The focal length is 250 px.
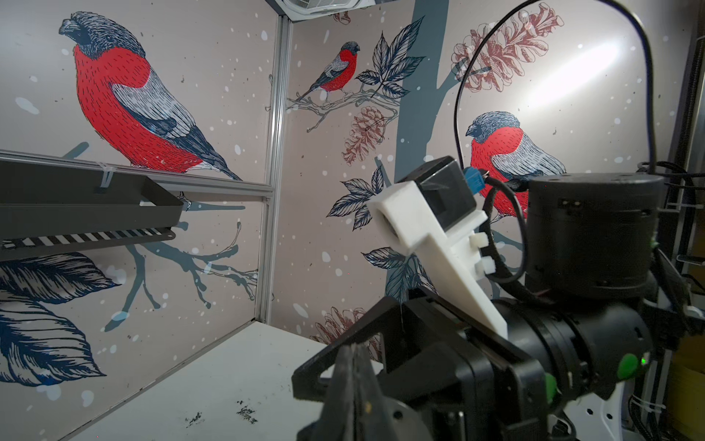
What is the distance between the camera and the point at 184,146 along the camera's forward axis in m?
0.581

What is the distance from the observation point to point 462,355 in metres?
0.107

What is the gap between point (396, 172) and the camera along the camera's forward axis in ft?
2.302

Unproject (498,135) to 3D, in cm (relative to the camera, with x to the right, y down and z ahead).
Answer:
(36.5, -18.4, 61.2)

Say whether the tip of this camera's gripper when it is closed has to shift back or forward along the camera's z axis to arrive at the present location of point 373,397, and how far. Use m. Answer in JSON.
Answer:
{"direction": "back", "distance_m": 0.025}

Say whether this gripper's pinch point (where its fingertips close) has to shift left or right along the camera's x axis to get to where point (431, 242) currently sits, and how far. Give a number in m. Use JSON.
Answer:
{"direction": "right", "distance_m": 0.041}

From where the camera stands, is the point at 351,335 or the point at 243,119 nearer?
the point at 351,335

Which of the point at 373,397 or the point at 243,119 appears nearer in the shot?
the point at 373,397

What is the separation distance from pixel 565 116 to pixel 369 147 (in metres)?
0.469

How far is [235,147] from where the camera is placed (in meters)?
0.718

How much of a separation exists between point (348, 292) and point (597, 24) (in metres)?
0.861

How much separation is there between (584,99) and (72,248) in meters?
0.964

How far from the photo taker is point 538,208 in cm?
15.3

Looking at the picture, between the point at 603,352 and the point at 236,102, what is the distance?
0.815m

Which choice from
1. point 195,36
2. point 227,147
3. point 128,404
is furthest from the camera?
point 227,147

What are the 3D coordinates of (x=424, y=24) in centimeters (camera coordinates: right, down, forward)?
(19.4, -47.0, 65.3)

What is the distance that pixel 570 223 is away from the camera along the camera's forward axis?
0.136 metres

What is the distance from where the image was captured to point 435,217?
123 mm

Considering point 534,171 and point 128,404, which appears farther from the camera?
point 534,171

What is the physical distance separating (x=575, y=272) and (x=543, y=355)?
1.82 inches

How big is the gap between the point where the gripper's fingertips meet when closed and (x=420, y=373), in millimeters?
37

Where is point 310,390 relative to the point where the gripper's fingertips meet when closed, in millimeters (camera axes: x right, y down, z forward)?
(-23, 46, 53)

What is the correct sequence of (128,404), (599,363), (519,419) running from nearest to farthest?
(519,419), (599,363), (128,404)

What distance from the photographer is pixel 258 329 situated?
777mm

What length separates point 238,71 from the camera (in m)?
0.694

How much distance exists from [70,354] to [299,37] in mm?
903

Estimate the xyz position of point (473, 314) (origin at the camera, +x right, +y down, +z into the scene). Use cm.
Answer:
(6.5, 5.0, 13.3)
